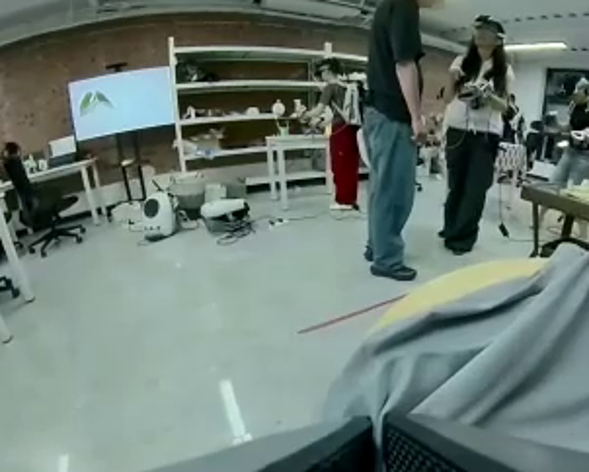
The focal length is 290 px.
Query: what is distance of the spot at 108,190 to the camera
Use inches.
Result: 157.7
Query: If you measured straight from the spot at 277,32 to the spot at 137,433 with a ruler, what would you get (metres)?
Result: 4.935
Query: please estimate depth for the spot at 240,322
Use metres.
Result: 1.486
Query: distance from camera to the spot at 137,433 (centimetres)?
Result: 92.2
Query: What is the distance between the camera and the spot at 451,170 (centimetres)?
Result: 190.5
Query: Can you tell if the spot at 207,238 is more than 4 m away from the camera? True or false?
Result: false
